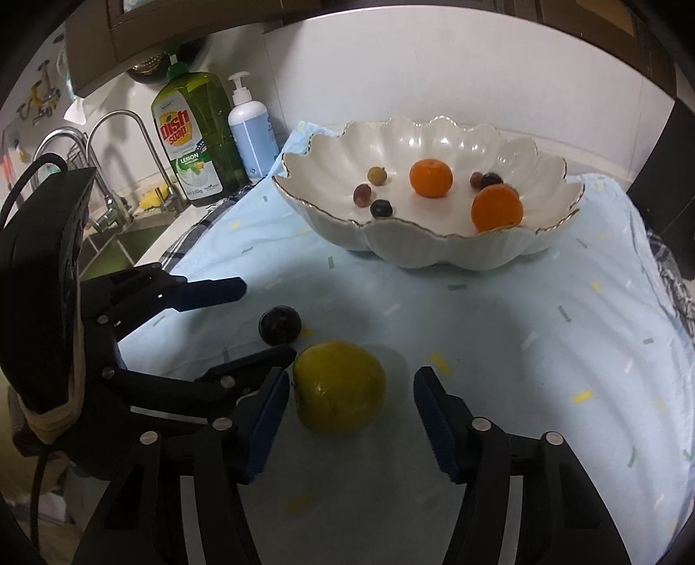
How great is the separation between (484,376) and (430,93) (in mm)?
352

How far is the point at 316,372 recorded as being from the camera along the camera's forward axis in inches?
4.45

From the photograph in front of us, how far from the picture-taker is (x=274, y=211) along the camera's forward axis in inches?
11.53

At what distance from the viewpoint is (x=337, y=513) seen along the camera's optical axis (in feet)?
0.333

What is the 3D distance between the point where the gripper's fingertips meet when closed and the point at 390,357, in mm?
35

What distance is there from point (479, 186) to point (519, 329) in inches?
7.14

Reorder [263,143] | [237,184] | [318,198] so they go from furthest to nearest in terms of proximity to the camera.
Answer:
1. [237,184]
2. [263,143]
3. [318,198]

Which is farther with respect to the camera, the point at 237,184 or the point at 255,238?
the point at 237,184

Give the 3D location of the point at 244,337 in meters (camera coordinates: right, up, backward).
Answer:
(-0.077, -0.028, -0.182)

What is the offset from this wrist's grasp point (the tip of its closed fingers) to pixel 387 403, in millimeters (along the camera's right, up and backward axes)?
(19, -21, -9)

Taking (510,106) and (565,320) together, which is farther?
(510,106)

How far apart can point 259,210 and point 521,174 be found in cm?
31.1

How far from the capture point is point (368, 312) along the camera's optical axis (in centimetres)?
18.0

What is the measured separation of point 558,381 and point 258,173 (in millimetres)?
428

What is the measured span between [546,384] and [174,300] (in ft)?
0.771

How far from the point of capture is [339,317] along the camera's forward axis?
18.2 cm

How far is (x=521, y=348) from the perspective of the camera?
0.468 ft

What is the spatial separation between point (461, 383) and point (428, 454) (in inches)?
1.78

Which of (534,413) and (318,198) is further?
(318,198)

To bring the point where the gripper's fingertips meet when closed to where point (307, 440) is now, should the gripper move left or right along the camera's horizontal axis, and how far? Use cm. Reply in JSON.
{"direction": "left", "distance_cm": 2.5}

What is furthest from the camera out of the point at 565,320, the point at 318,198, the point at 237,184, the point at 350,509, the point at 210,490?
the point at 237,184

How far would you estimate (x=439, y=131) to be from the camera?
11.44 inches

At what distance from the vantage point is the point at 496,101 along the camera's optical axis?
0.251 meters

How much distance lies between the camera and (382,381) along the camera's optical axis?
11.9 centimetres

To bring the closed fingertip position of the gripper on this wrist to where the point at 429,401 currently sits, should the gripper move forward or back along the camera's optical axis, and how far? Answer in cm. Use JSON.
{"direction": "back", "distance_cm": 3.8}

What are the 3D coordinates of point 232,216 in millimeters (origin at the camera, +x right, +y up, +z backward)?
(-149, 103, -301)

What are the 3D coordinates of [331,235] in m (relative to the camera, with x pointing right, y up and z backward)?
(-0.014, 0.044, -0.181)
